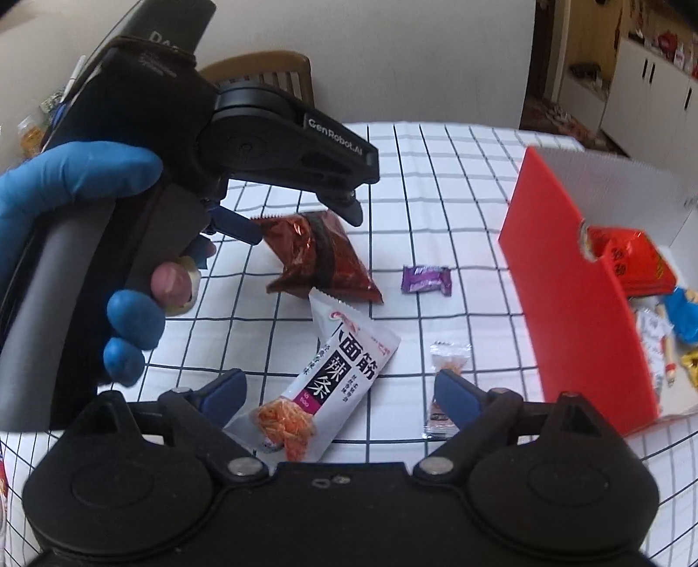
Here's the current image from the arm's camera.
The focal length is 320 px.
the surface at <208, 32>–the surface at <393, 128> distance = 81.0 centimetres
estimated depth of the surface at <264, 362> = 22.7 centimetres
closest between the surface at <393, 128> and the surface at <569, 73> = The surface at <393, 128>
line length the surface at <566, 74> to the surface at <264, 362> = 293.3 centimetres
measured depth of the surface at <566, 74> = 164.1 centimetres
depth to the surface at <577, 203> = 22.1 centimetres
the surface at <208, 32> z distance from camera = 68.6 centimetres
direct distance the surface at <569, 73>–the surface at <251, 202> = 282.3 centimetres
